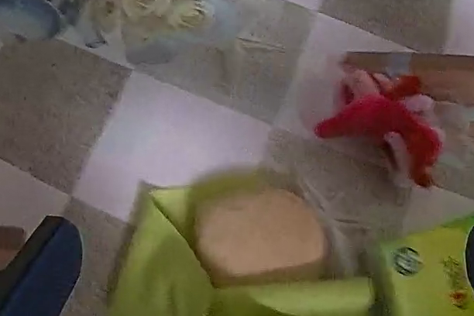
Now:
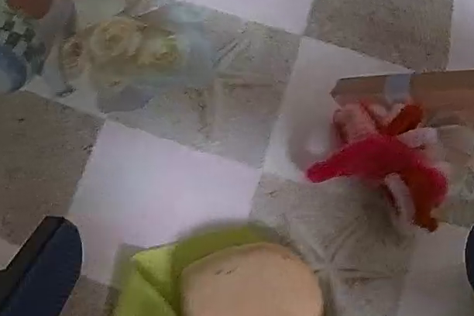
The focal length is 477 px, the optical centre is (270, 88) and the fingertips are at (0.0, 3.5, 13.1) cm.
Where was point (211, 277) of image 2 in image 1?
[224, 213]
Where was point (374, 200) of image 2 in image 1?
[373, 160]
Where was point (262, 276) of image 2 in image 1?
[271, 215]
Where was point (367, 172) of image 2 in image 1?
[370, 129]
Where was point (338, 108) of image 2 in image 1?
[345, 76]
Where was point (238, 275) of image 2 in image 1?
[249, 212]
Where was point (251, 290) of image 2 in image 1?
[260, 227]
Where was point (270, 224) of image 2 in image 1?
[279, 172]
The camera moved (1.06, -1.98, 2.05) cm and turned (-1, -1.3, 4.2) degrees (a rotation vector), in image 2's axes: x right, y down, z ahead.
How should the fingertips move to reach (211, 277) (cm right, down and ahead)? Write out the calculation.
In image 1: (224, 213)
Lens distortion: too large to triangulate
Estimated depth ≈ 15.0 cm
Right of the camera ≈ -2.0 cm
Down from the camera ≈ 6.3 cm
From the fingertips = (right, down, depth) - fingertips = (-2.0, 6.3, 15.0) - (0.0, 3.5, 13.1) = (-2.0, 2.8, 1.9) cm
Is that point where the fingertips would close? no
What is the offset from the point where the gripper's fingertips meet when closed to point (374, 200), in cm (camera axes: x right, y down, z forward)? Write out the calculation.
In image 1: (373, 160)
Lens distortion: small
With the camera's turn undone = (373, 160) rotated by (1, 1.3, -4.2) degrees = (389, 144)
Disparity in y = 144 - 200 = -56 px
Pixels from centre = 144 - 88 = 56 px
Depth = (focal length · move down - pixels from centre · move ahead) / disparity = (477 · (-1.98) - 56 · 2.05) / (-56) = (-944.46 - 114.8) / (-56) = -1059.26 / (-56) = 18.9 cm
Right of the camera ≈ 4.3 cm
Down from the camera ≈ 4.6 cm
From the fingertips = (right, down, depth) - fingertips = (4.3, 4.6, 18.9) - (0.0, 3.5, 13.1) = (4.3, 1.1, 5.8) cm
Is that point where the fingertips would close? no
